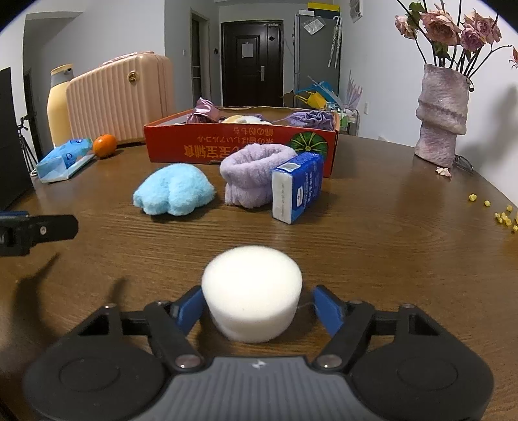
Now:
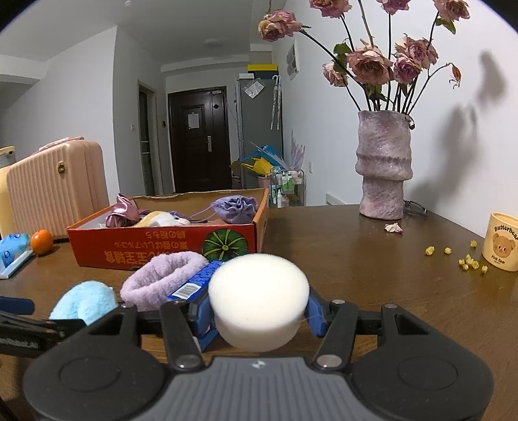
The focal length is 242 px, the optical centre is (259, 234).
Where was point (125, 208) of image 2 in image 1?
[208, 109]
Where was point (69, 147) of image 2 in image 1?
[143, 58]
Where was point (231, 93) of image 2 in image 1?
[290, 27]
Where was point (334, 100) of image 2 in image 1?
[397, 49]
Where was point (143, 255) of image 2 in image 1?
[226, 149]
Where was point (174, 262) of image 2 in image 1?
[267, 150]
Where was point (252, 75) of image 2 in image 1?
[312, 13]
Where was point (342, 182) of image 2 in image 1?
[396, 128]
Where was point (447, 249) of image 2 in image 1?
[487, 202]
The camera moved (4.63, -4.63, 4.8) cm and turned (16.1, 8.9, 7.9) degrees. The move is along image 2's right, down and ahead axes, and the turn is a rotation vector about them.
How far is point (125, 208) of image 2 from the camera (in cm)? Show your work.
In image 1: (208, 109)
Lens distortion: too large to triangulate
Depth ≈ 33.8 cm
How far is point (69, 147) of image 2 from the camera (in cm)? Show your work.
In image 1: (143, 58)
Lens distortion: too large to triangulate
Depth ≈ 38.2 cm
